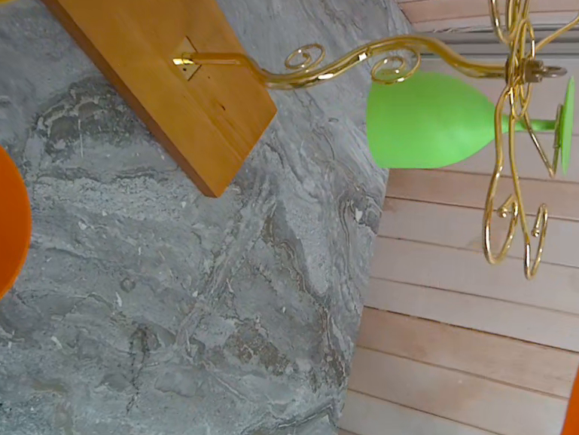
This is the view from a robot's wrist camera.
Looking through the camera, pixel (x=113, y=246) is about 48.0 cm away.
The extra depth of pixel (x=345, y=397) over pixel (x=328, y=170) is 18.2 cm.
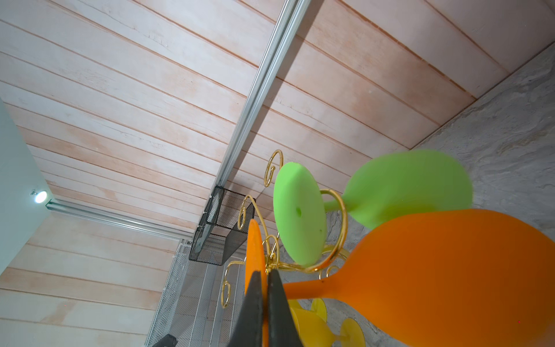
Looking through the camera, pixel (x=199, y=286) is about 75.2 cm away.
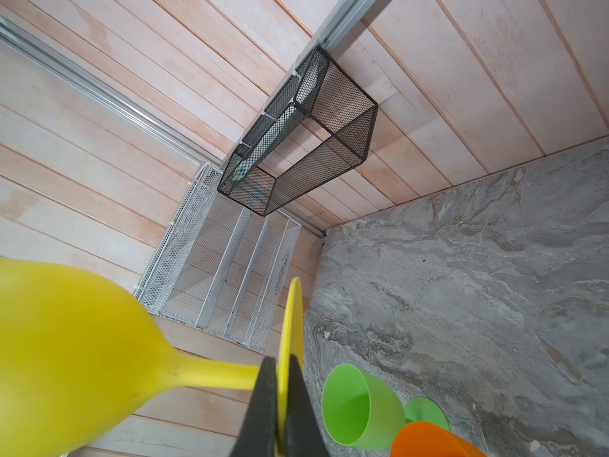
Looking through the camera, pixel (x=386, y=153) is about 55.4 cm away.
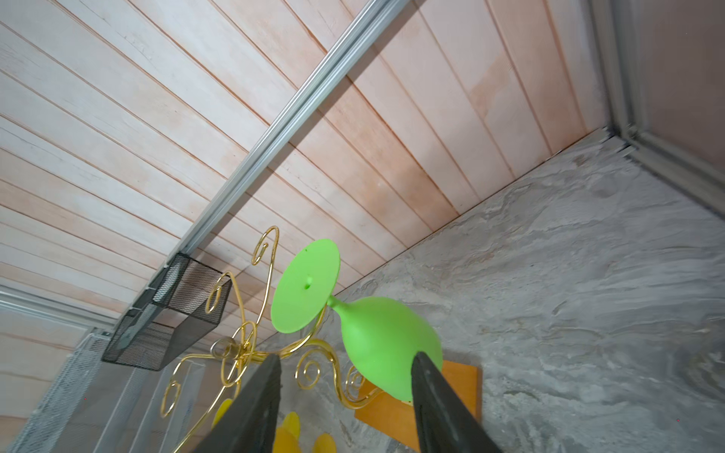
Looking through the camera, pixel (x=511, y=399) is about 33.2 cm away.
